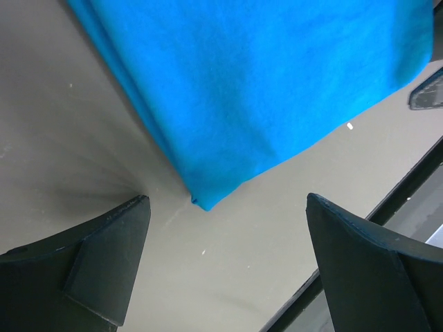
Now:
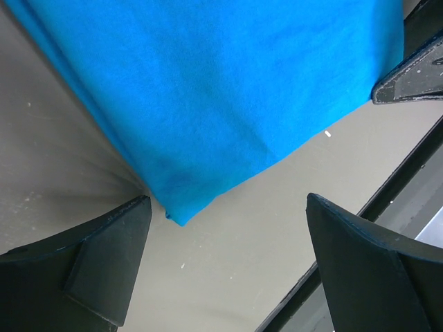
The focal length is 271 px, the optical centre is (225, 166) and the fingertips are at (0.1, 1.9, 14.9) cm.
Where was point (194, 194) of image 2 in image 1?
[221, 179]
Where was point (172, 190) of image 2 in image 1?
[200, 174]
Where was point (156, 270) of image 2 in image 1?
[176, 255]
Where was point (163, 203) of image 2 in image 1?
[191, 186]
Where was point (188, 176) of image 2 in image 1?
[217, 160]
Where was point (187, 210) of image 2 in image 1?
[213, 195]
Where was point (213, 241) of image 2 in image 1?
[234, 228]
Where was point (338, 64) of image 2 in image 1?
[366, 55]
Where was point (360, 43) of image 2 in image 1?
[388, 34]
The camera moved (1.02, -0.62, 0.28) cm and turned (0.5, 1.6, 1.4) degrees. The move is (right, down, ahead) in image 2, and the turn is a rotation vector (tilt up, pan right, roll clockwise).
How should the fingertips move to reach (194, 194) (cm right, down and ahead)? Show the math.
Match in image 1: (221, 179)
Lens distortion: small
Corrected for the turn = (221, 179) rotated by (-0.5, -1.6, -1.4) degrees = (214, 182)
Shift in x = 214 - 194 = 20 px
Pixels from centre = 214 - 225 = -11 px
Depth = (focal length × move right - pixels from centre × move ahead) / shift = (271 × 1.02 - (-11) × 0.28) / 20 = (276.42 - (-3.08)) / 20 = 279.5 / 20 = 14.0 cm
Right of the camera = (x - centre x) × depth / focal length = (194 - 225) × 14.0 / 271 = -1.6 cm
Down from the camera = (y - centre y) × depth / focal length = (194 - 166) × 14.0 / 271 = 1.4 cm
From the fingertips = (right, down, depth) - fingertips = (-1.6, 1.4, 14.0) - (0.1, 1.9, 14.9) = (-1.7, -0.5, -0.9) cm
Would closing now pinch that exact spot? maybe
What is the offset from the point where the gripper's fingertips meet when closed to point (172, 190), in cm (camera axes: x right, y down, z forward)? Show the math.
Match in image 1: (200, 174)
Lens distortion: small
Corrected for the turn = (200, 174) rotated by (-0.5, -1.6, -1.4) degrees = (193, 177)
Shift in x = 193 - 172 = 21 px
Pixels from centre = 193 - 225 = -32 px
Depth = (focal length × move right - pixels from centre × move ahead) / shift = (271 × 1.02 - (-32) × 0.28) / 21 = (276.42 - (-8.96)) / 21 = 285.38 / 21 = 13.6 cm
Right of the camera = (x - centre x) × depth / focal length = (172 - 225) × 13.6 / 271 = -2.7 cm
Down from the camera = (y - centre y) × depth / focal length = (190 - 166) × 13.6 / 271 = 1.2 cm
From the fingertips = (right, down, depth) - fingertips = (-2.7, 1.2, 13.6) - (0.1, 1.9, 14.9) = (-2.8, -0.7, -1.3) cm
Would closing now pinch that exact spot? maybe
